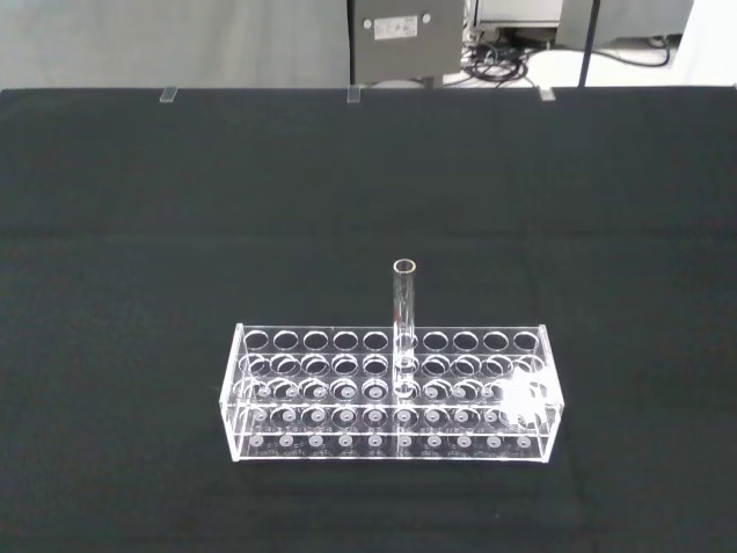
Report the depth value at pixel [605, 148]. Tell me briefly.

The camera's distance to pixel [605, 148] comes out to 90.4 cm.

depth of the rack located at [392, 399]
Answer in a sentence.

The distance between the lens and the rack located at [392, 399] is 54.8 cm.

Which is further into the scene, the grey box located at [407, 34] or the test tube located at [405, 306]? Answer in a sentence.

Depth comparison of the grey box located at [407, 34] and the test tube located at [405, 306]: the farther is the grey box.

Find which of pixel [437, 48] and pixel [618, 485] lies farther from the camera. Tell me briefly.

For pixel [437, 48] versus pixel [618, 485], the deeper object is pixel [437, 48].

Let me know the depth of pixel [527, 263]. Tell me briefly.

Pixel [527, 263] lies at roughly 74.0 cm from the camera.

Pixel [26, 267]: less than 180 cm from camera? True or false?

True.

